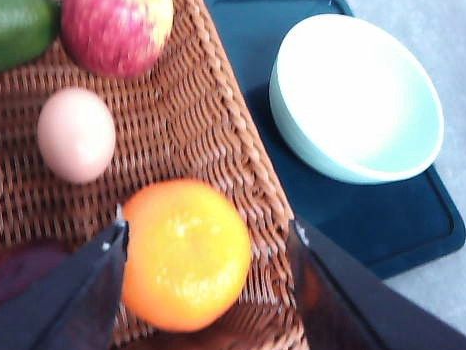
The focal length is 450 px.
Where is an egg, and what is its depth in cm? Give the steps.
Pixel: (76, 131)
Opposite edges: (76, 88), (76, 183)
Size in pixels = 183 - 88 = 95 px
Real size ≈ 5.7 cm
Depth = focal length × real size / size in pixels = 450 × 5.7 / 95 = 27.0 cm
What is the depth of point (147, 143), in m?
0.31
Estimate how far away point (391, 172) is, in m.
0.32
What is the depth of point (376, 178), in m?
0.30
